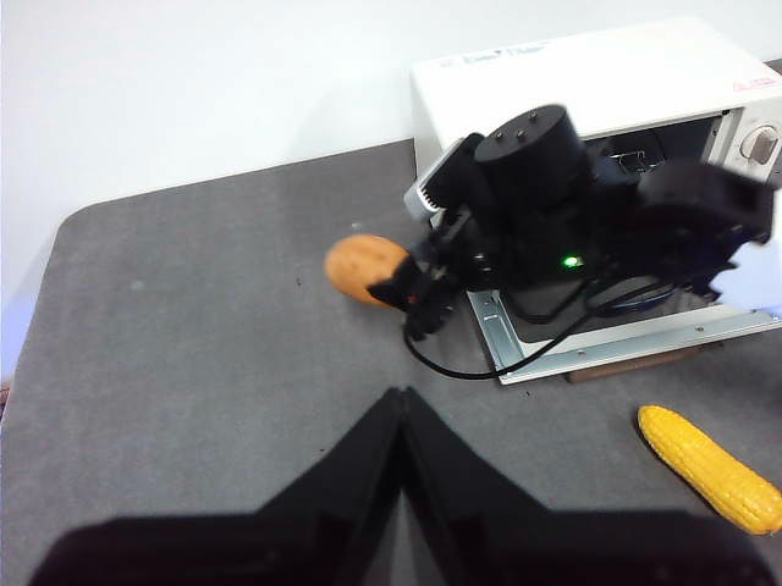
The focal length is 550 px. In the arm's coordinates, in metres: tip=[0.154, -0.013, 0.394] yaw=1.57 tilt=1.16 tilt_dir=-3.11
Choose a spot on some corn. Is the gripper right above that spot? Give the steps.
Corn: at (742, 495)
Going straight down, the gripper lands: below the image
Error right in the image ≈ 0.243 m
Error up in the image ≈ 0.137 m
Image right, in the arm's axes = (cos(yaw), sin(yaw)) = (cos(1.57), sin(1.57)) = (0.001, 1.000)
Image up, in the arm's axes = (-sin(yaw), cos(yaw)) = (-1.000, 0.001)
Move = error right × image right + error up × image up = 0.243 × (0.001, 1.000) + 0.137 × (-1.000, 0.001) = (-0.137, 0.243) m
New position = tip + move = (0.154, -0.013) + (-0.137, 0.243) = (0.017, 0.230) m
Length of the move = √((-0.137)² + 0.243²) = 0.279 m
Lined up (within 0.02 m)? 0.279 ≥ 0.02, so no
